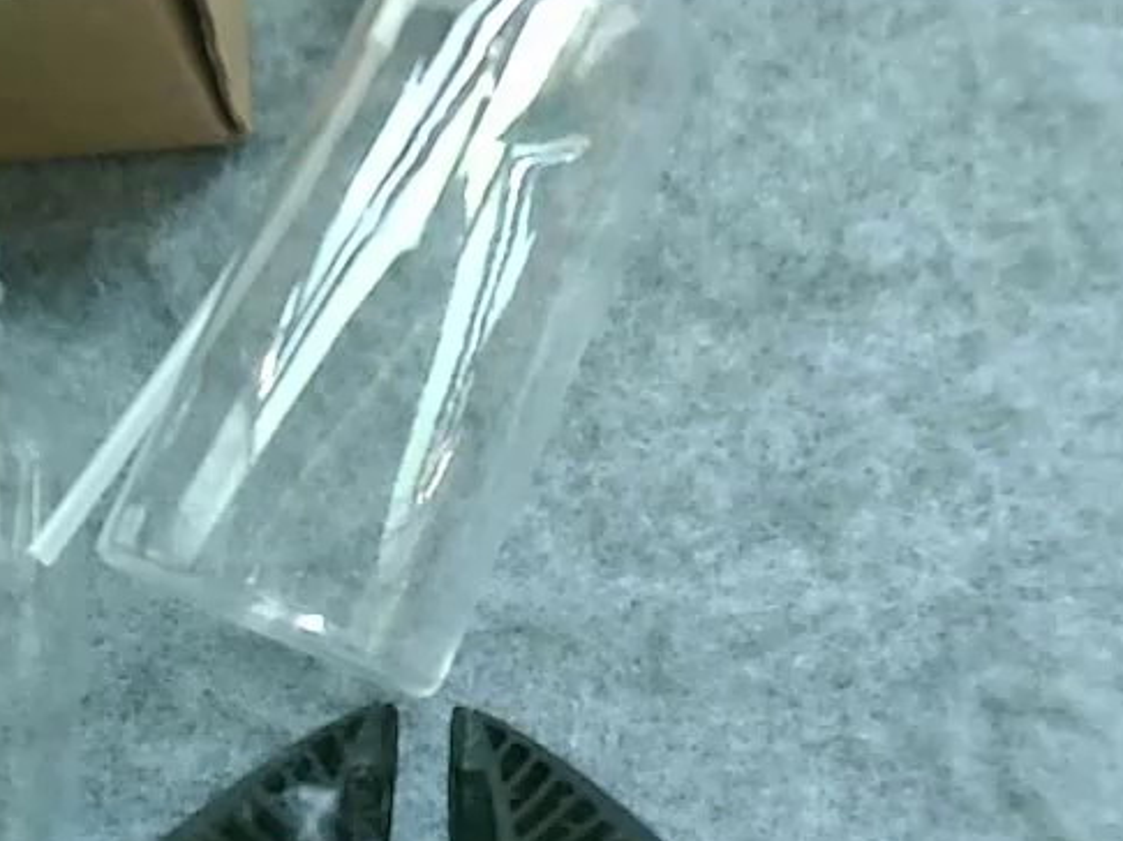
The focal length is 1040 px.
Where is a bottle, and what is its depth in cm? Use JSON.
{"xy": [350, 414], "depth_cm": 14.4}
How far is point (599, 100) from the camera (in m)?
0.15
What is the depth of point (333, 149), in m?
0.15
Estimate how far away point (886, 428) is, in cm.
14.2
